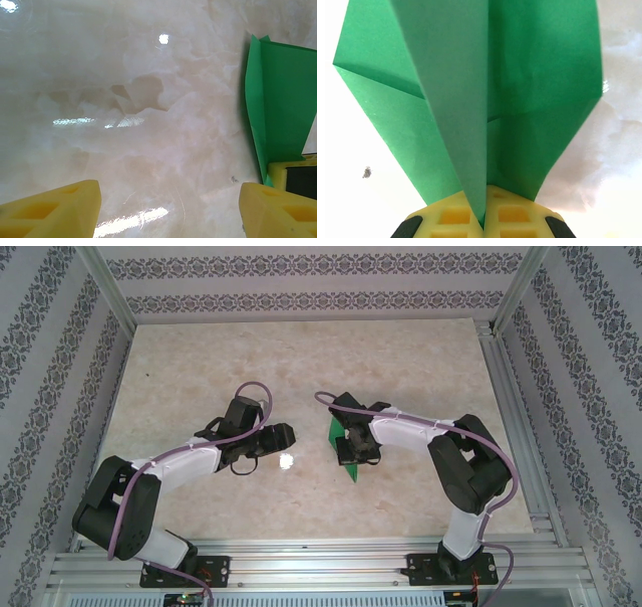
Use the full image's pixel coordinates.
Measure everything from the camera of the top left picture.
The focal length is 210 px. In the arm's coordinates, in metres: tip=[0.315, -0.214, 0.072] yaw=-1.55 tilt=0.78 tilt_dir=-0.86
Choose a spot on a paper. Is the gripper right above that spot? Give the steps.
Paper: at (282, 96)
Spot straight below the gripper: (115, 165)
Offset right in the image ≈ 0.166 m
Offset up in the image ≈ 0.055 m
Image right, in the arm's axes = (cos(yaw), sin(yaw)) = (cos(-1.55), sin(-1.55)) = (0.021, -1.000)
Image up, in the arm's axes = (-sin(yaw), cos(yaw)) = (1.000, 0.021)
Move = offset right × image right + offset up × image up = 0.166 × (0.021, -1.000) + 0.055 × (1.000, 0.021) = (0.058, -0.165) m
Goal = tip + move = (0.315, -0.214) + (0.058, -0.165) = (0.373, -0.379) m
Length of the move = √(0.058² + (-0.165)²) = 0.175 m
Lined up (within 0.02 m)? 0.175 ≥ 0.02, so no
